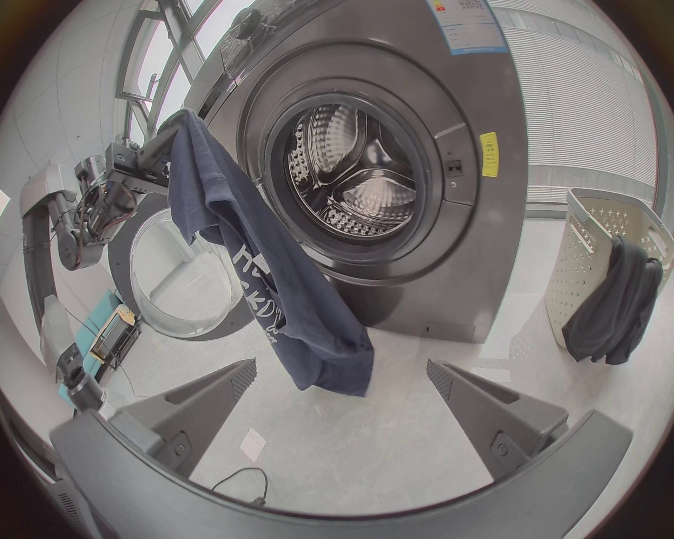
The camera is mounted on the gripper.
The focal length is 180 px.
Depth to the spot at pixel 254,151, please. Measure in metres. A rough figure will do. Answer in a sentence.
Relative to the camera, the spot at pixel 254,151 sits at a depth of 0.31 m.
How far does the camera sit from the spot at pixel 312,145 in metres? A rough figure will do. Answer in a sentence.
As far as I can tell, the spot at pixel 312,145 is 0.54 m from the camera.
What distance is the spot at pixel 368,275 from the camera at in metres? A rough figure will do. Answer in a sentence.
The camera is separated from the spot at pixel 368,275 by 0.41 m.
please estimate depth for the spot at pixel 435,150
Measure in metres. A rough figure will do. Answer in a sentence.
The camera's distance to the spot at pixel 435,150 comes out to 0.19 m.
How far is the spot at pixel 437,402 from me, looking through this camera in metres? A rough figure will do. Answer in a sentence.
The spot at pixel 437,402 lies at roughly 0.35 m from the camera.
